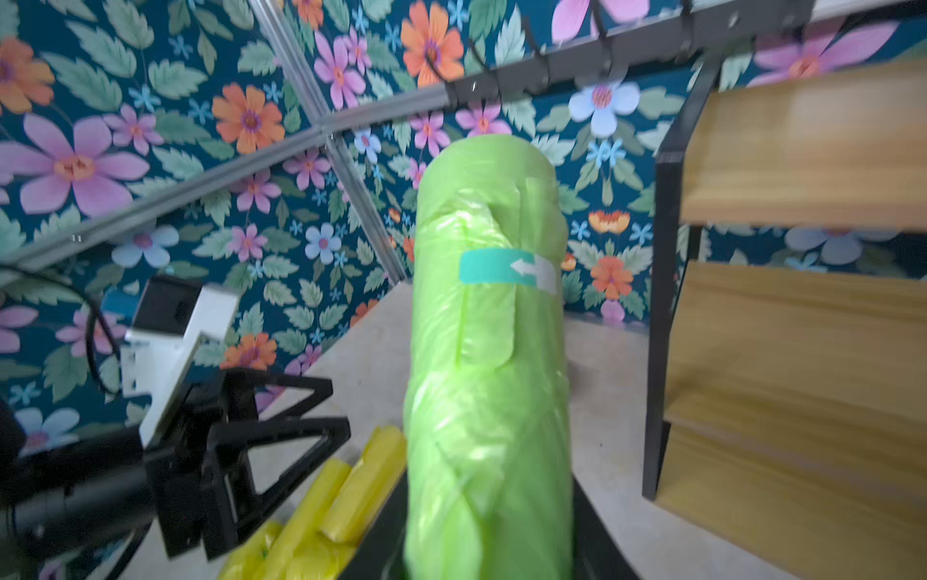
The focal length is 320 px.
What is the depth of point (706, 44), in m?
0.301
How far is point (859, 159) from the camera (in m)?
0.149
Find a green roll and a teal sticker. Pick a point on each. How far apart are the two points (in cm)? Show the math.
Green roll: pixel (487, 397), depth ≈ 7.0 cm
Teal sticker: pixel (490, 264), depth ≈ 8.5 cm
Gap in the image plane ≈ 2.8 cm
Depth gap = 8.5 - 7.0 = 1.5 cm
Total distance = √(gap in the image plane² + depth gap²) = √(2.8² + 1.5²) = 3.2 cm
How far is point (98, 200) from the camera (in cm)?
50.6
